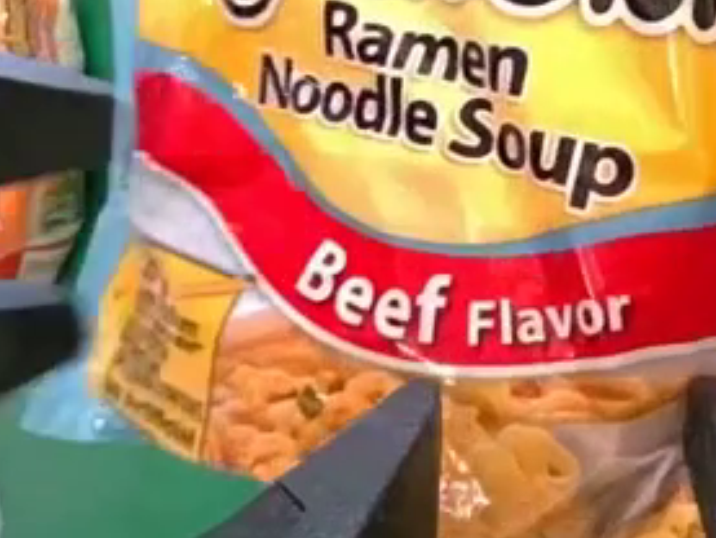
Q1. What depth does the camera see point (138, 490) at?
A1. I'd estimate 254mm.

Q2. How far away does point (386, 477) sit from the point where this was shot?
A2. Estimated at 77mm.

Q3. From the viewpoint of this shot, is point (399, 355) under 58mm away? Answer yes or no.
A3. No.

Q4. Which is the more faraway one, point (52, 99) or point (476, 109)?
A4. Point (52, 99) sits farther back.

